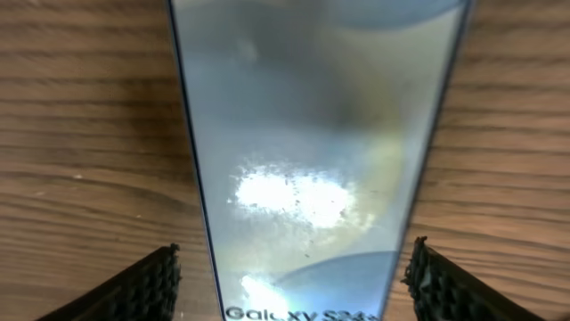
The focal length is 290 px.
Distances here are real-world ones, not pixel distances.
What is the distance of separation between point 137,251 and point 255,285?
5.5 cm

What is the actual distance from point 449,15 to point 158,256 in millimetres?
103

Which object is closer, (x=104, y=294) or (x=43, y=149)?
(x=104, y=294)

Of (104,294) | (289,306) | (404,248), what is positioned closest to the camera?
(104,294)

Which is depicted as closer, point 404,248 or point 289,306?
point 404,248

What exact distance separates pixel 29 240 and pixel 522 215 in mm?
205

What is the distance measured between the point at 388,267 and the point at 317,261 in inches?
1.26

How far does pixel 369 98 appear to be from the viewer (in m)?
0.091

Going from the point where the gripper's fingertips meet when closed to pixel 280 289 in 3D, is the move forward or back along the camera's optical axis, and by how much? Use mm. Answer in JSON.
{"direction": "forward", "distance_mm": 41}

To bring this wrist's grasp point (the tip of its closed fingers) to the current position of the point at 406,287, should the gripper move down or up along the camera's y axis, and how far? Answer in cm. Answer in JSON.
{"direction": "down", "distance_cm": 2.5}

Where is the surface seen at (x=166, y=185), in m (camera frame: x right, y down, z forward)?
(-0.045, 0.009, 0.109)

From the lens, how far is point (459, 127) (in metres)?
0.095

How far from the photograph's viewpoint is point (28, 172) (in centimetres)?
10.8

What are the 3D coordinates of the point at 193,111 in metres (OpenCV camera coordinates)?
(-0.030, -0.016, 0.094)

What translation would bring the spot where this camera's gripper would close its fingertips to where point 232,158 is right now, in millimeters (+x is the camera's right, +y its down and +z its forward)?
(-18, -35, 7)

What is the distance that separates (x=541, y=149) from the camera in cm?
9.8

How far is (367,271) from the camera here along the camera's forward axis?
0.129 m

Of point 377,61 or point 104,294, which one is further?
point 377,61

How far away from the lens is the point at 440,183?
0.106 metres

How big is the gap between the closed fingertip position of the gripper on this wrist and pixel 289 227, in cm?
2.3

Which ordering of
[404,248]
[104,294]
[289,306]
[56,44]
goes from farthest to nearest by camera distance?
[289,306]
[404,248]
[56,44]
[104,294]

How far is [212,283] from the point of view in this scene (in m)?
0.136

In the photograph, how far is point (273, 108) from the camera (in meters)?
0.093

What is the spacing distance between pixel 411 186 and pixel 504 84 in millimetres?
43

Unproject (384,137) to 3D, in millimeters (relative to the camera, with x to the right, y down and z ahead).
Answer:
(33, -8, 97)

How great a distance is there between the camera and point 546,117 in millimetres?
92

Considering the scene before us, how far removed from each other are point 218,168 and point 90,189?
0.052 m
